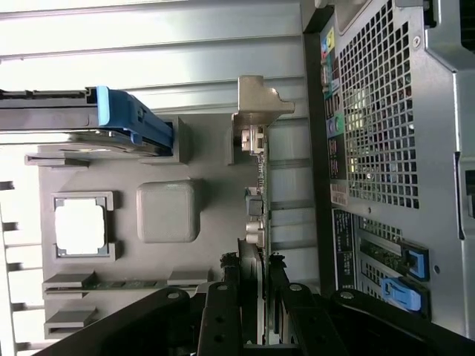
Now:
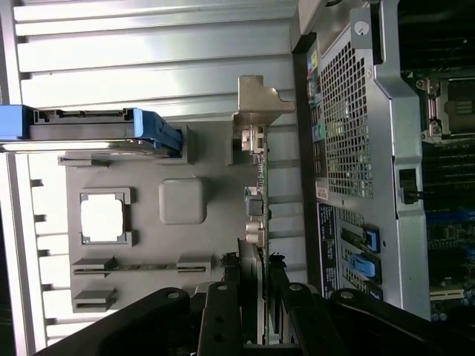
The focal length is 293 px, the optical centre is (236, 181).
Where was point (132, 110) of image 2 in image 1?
[96, 89]
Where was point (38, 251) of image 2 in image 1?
[8, 265]
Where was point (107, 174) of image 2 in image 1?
[86, 176]
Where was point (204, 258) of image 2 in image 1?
[199, 274]
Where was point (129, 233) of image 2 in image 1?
[112, 245]
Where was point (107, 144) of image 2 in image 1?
[68, 136]
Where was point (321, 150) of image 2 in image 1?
[339, 147]
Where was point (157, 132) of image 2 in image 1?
[134, 121]
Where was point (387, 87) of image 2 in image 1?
[447, 58]
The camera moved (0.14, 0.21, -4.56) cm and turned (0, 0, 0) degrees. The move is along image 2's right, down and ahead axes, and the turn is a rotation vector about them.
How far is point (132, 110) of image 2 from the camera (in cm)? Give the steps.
In image 1: (96, 89)
Lens distortion: small
Without the rotation = (96, 89) rotated by (0, 0, 0) degrees = (96, 89)
Disparity in x = 96 - 132 = -36 px
Pixels from centre = 96 - 236 = -140 px
Depth = (focal length * move right - pixels from centre * move ahead) / disparity = (293 * 0.14 - (-140) * (-4.56)) / (-36) = (41.02 - 638.4) / (-36) = -597.38 / (-36) = 16.6 cm
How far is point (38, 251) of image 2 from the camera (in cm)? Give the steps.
In image 1: (8, 265)
Lens distortion: small
Without the rotation = (8, 265) rotated by (0, 0, 0) degrees = (8, 265)
Disparity in x = 8 - 38 = -30 px
Pixels from centre = 8 - 236 = -228 px
Depth = (focal length * move right - pixels from centre * move ahead) / disparity = (293 * 0.14 - (-228) * (-4.56)) / (-30) = (41.02 - 1039.68) / (-30) = -998.66 / (-30) = 33.3 cm
